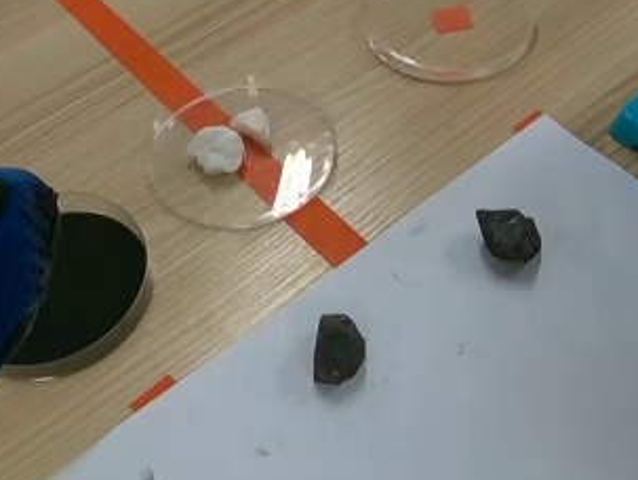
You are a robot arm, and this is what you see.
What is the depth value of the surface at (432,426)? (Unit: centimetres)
That's 31.4 cm.
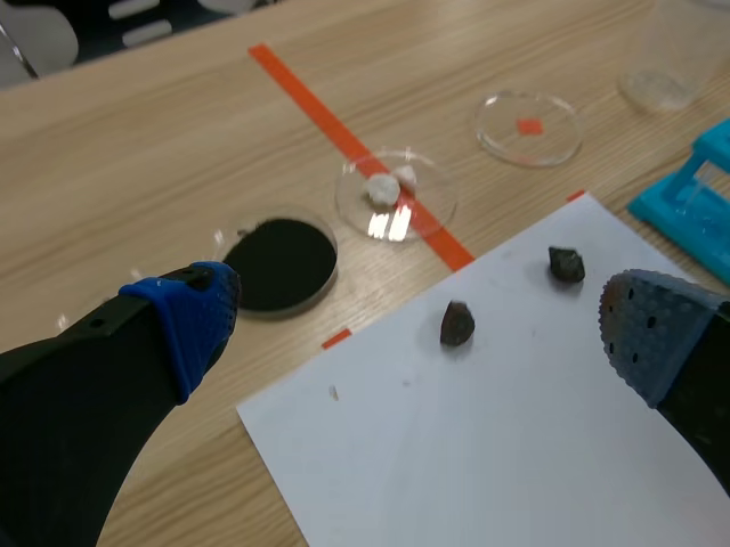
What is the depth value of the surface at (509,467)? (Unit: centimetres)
That's 23.8 cm.
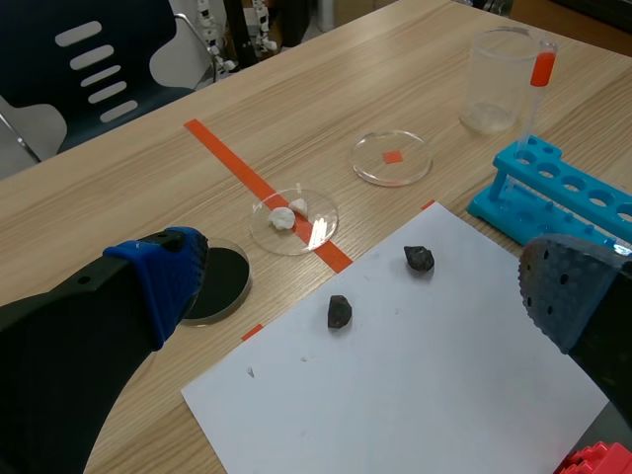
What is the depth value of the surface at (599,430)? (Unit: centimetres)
That's 26.4 cm.
